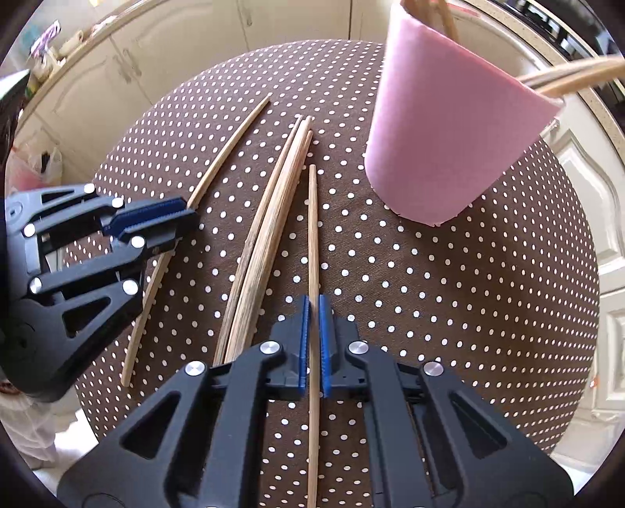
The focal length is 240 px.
How much distance separates the camera from the surface at [343, 284]?
A: 8 centimeters B: 14 centimeters
Answer: B: 14 centimeters
What is the depth separation between the surface at [252, 287] and the surface at [227, 94], the farther of the two?
A: 7 centimeters B: 4 centimeters
Answer: A: 7 centimeters
What's the camera depth reading for the surface at [139, 232]?
A: 6 centimeters B: 12 centimeters
Answer: B: 12 centimeters
how much further back is the surface at [168, 97] compared to the surface at [377, 285]
A: 14 centimeters B: 3 centimeters C: 7 centimeters
Answer: C: 7 centimeters
Find the real distance, not the image one, between the surface at [168, 97] and the surface at [154, 212].
A: 32 centimeters B: 10 centimeters C: 58 centimeters D: 18 centimeters
Answer: D: 18 centimeters
distance from camera to the surface at [154, 212]?
A: 13 centimeters B: 27 centimeters
Answer: A: 13 centimeters
The surface at [252, 287] from the surface at [227, 94], distance?
A: 19 centimeters B: 13 centimeters C: 6 centimeters D: 9 centimeters
Answer: A: 19 centimeters
